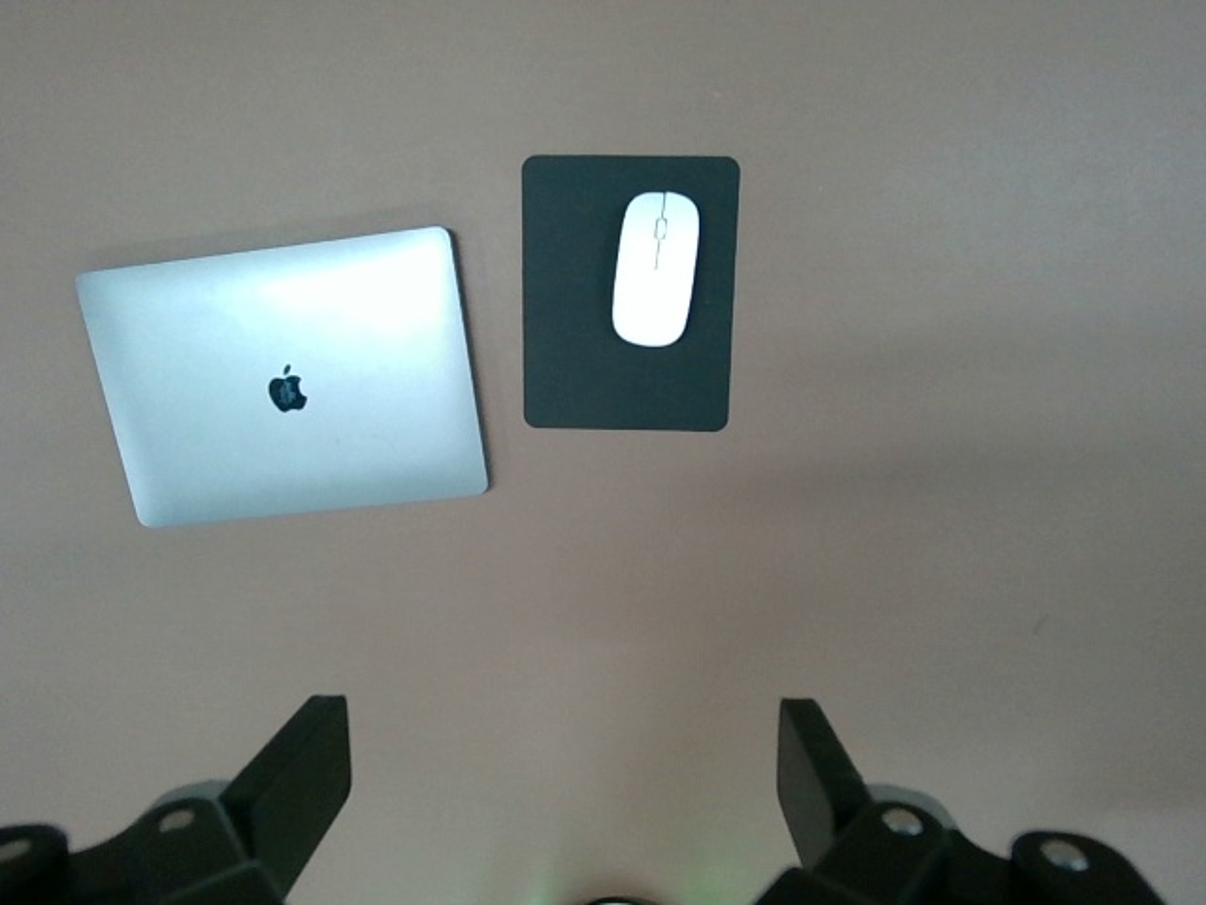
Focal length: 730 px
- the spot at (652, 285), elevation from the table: 21 millimetres
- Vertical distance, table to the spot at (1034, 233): 0 millimetres
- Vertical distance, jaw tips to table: 439 millimetres
